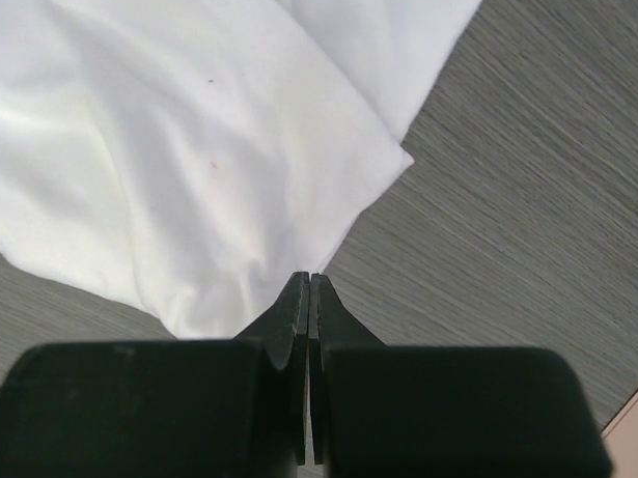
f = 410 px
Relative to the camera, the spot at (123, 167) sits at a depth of 15.3 centimeters.
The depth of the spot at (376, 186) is 18.1 centimeters.
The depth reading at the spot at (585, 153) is 20.9 centimeters.
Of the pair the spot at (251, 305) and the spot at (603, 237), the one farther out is the spot at (603, 237).
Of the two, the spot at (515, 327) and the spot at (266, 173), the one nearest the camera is the spot at (266, 173).
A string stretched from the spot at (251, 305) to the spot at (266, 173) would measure 5.8 centimeters.
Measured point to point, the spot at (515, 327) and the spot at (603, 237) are 6.9 centimeters apart.
